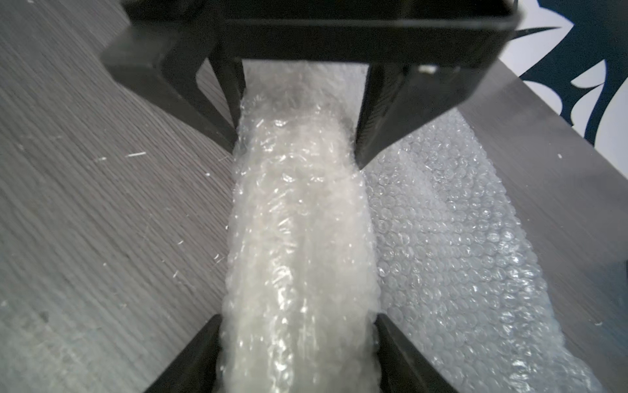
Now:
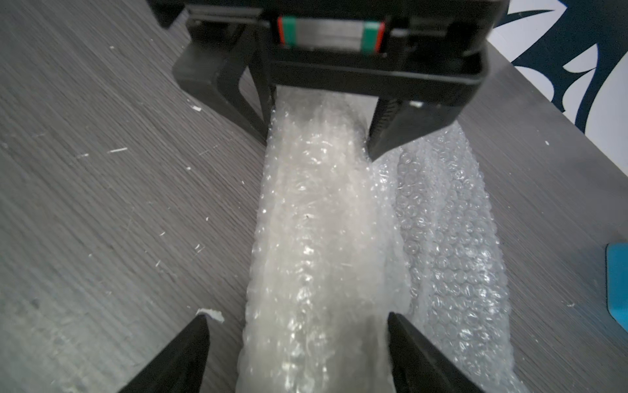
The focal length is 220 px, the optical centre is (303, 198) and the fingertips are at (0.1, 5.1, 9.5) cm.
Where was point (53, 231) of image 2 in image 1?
[67, 238]
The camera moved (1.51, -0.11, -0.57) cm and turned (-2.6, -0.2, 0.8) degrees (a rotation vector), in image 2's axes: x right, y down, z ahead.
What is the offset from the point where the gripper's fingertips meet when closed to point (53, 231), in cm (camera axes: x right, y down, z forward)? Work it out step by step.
Same point in image 1: (67, 238)
Lens distortion: small
With the camera's turn undone = (67, 238) rotated by (2.6, 0.2, -0.8) degrees = (71, 231)
Parallax in x = 71 - 53 = 18 px
Pixels from centre = 71 - 303 = -232 px
Depth = (focal length * move right - pixels from centre * move ahead) / parallax = (220 * 1.51 - (-232) * (-0.57)) / 18 = (332.2 - 132.24) / 18 = 199.96 / 18 = 11.1 cm
Right of the camera = (x - centre x) * depth / focal length = (53 - 303) * 11.1 / 220 = -12.6 cm
Down from the camera = (y - centre y) * depth / focal length = (231 - 198) * 11.1 / 220 = 1.7 cm
Offset = (right, down, depth) - fingertips = (-12.6, 1.7, 11.1) - (0.1, 5.1, 9.5) = (-12.7, -3.4, 1.6) cm
Between the fingers? no
